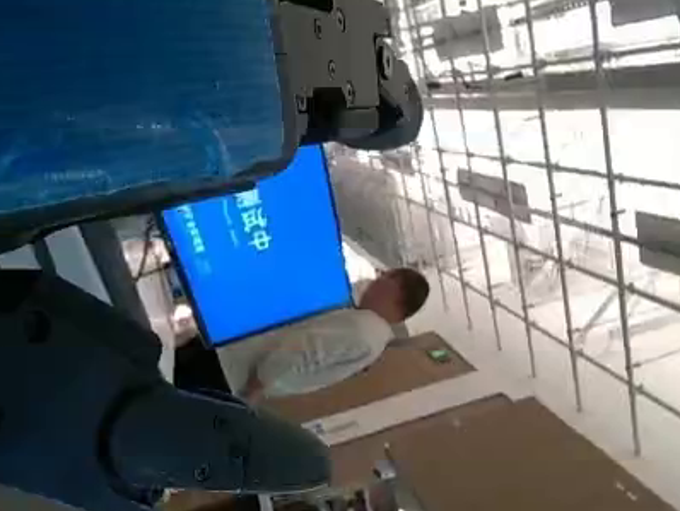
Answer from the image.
**Question:** Find the depth of point (313, 163).
**Answer:** It's 1.32 metres away.

**Question:** Based on this photo, what's the distance between point (313, 163) and point (277, 286)?
**Answer:** Around 0.28 metres, point to point.

**Question:** Camera-wise, point (248, 202) or point (651, 77), which is closer?
**Answer:** Point (248, 202).

